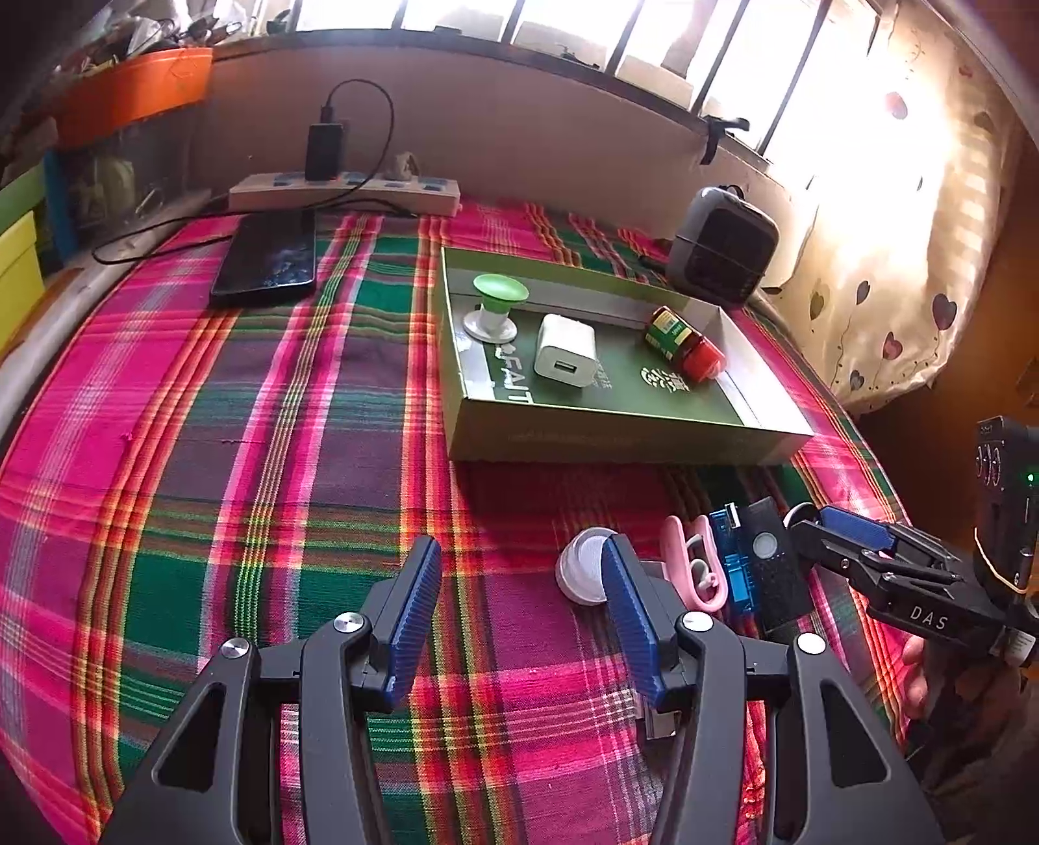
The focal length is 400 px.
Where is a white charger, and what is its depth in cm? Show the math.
Pixel: (564, 356)
Opposite edges: (537, 341), (597, 360)
Apparent span = sqrt((597 - 537)^2 + (360 - 341)^2) = 63 px
Physical span: about 3.4 cm
Depth = focal length * physical span / apparent span = 400 * 3.4 / 63 = 21.6 cm
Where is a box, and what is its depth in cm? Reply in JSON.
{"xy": [604, 429], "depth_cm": 17.0}
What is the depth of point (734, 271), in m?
0.38
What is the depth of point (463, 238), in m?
0.33
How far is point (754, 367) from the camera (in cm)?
27.7
